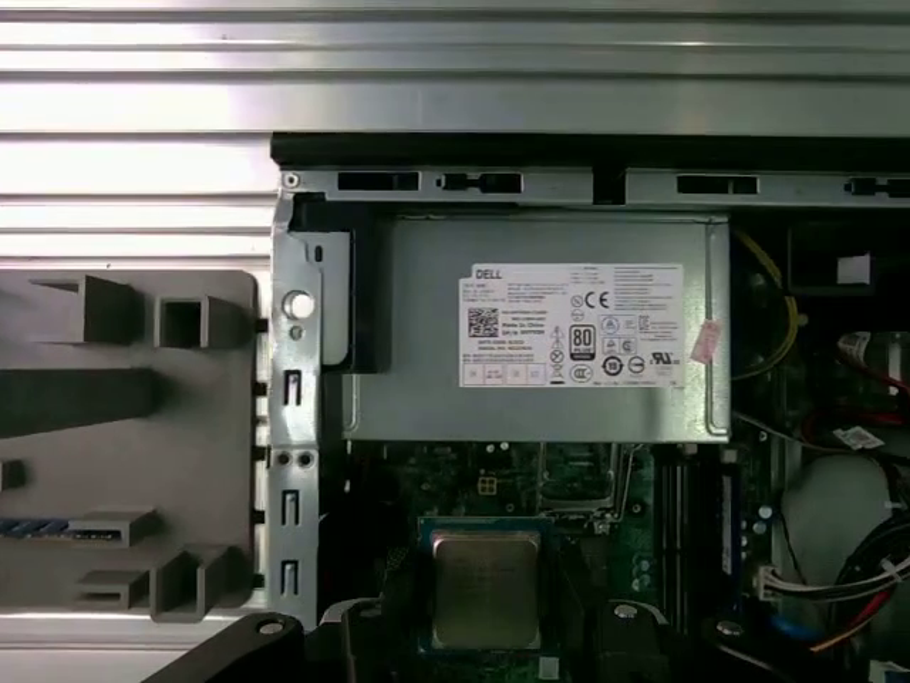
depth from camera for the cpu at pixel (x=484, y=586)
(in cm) 14.9 cm
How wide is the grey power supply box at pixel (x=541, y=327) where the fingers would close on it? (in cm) 7.8 cm
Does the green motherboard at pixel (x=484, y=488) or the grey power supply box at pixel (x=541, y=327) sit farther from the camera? the green motherboard
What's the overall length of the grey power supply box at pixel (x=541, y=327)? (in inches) 4.6 in
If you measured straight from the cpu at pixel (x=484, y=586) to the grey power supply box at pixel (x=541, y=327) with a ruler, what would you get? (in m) 0.086 m
